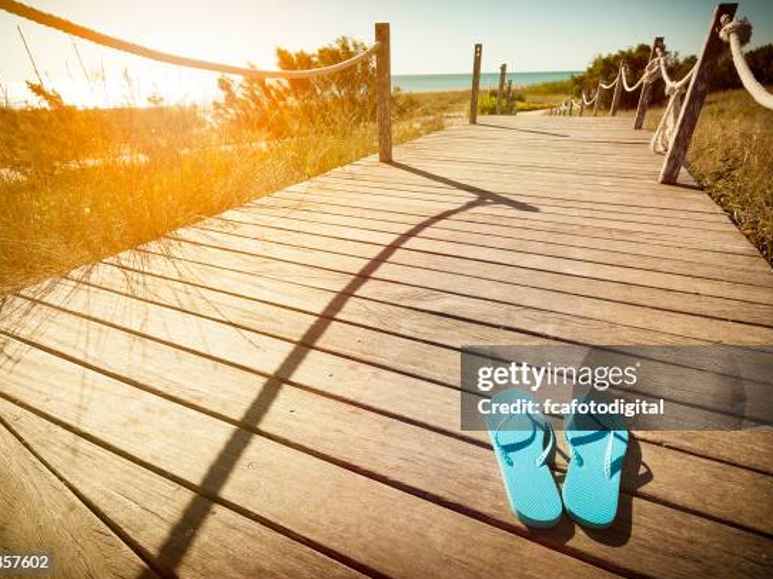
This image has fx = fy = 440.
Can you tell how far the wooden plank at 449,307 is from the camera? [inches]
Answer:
The depth is 43.8 inches.
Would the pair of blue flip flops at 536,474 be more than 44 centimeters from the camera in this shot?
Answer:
Yes
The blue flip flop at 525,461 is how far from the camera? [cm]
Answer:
I'd estimate 74.3 centimeters.
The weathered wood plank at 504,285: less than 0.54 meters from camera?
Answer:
No
